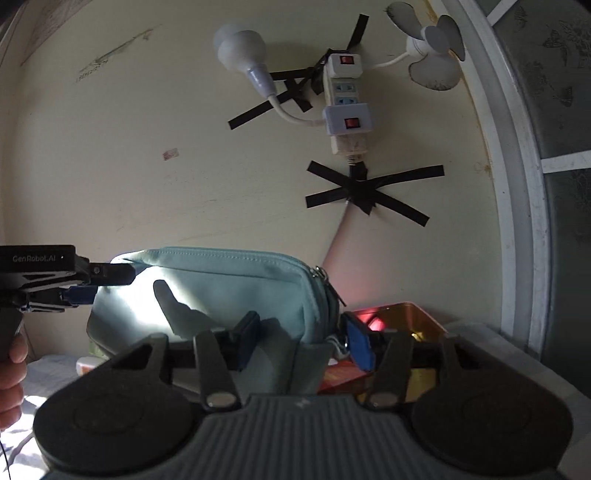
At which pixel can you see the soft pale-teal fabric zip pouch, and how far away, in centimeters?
(229, 291), 14.2 centimeters

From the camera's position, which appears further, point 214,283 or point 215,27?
point 215,27

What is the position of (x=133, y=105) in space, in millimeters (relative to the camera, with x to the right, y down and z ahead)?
(-336, -295, 414)

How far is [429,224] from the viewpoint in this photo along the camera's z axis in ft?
1.362

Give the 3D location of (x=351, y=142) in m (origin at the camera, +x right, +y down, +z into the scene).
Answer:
(0.069, -0.160, 0.371)

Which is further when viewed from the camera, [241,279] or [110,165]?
[110,165]

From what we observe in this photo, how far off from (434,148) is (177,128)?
441 millimetres

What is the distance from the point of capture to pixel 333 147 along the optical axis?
387mm

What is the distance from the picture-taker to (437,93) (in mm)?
382

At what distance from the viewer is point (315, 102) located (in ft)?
1.307

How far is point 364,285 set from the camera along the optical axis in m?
0.435

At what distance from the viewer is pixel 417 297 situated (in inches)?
17.07

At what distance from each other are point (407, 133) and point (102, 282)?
44.7 cm

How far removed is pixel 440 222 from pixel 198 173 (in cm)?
40.9

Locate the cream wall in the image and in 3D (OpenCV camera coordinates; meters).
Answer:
(148,166), at (-0.282, -0.160, 0.429)

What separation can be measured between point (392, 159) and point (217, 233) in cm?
30.7

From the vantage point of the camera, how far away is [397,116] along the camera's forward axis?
39.3cm

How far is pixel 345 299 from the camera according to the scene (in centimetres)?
44.0

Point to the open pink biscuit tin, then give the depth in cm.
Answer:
(403,317), 41.6 cm

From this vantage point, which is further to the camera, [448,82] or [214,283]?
[448,82]
